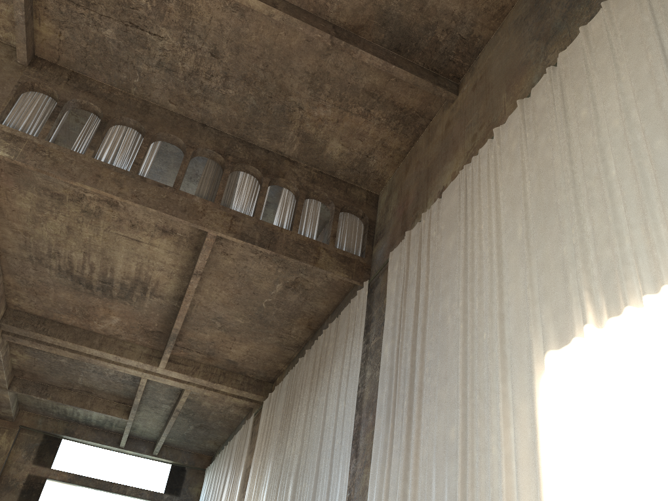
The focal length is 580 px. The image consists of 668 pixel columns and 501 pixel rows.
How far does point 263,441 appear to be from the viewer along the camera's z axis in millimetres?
16327

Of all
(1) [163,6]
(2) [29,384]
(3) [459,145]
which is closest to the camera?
(3) [459,145]

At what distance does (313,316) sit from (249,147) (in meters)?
4.52

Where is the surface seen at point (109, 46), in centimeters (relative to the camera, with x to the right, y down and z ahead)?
(-450, -404, 1221)

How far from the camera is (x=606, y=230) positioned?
5.82 m

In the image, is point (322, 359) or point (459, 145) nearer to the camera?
point (459, 145)

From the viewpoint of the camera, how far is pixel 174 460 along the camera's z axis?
80.4ft

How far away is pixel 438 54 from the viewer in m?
11.4

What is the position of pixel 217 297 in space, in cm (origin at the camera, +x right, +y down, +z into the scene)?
(-301, 122, 1484)

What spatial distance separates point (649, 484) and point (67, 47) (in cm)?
1272

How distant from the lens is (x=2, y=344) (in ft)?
58.1

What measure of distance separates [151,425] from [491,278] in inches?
759

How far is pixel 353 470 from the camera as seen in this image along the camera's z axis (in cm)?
987

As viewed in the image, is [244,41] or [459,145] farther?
[244,41]

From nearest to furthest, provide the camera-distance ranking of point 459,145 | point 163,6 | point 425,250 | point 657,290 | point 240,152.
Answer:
point 657,290 < point 425,250 < point 459,145 < point 163,6 < point 240,152

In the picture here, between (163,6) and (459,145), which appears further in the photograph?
(163,6)

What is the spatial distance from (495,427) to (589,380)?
1377 mm

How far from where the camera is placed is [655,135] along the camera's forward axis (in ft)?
18.6

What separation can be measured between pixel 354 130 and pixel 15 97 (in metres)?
6.87

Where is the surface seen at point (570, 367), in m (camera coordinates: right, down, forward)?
(2.30, 1.13, 5.51)

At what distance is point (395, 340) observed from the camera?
9.88 metres

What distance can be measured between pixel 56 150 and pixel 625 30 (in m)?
9.79

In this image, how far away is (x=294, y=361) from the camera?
54.9 feet
